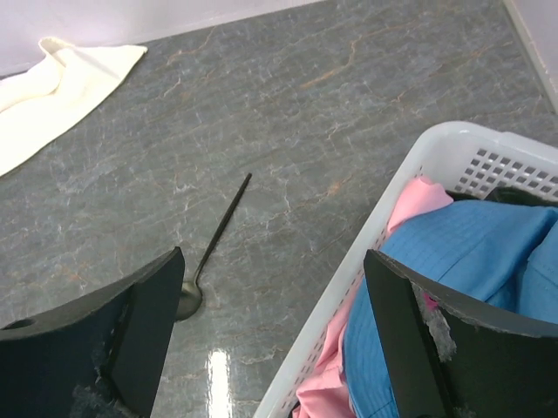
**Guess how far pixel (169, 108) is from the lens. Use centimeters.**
52.4 centimeters

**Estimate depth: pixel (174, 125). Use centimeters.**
51.0 centimeters

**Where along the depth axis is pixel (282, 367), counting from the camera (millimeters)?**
265 millimeters

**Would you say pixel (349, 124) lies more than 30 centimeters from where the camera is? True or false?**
true

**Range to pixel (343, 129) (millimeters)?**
452 millimeters

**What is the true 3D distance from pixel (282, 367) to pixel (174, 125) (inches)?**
15.1 inches

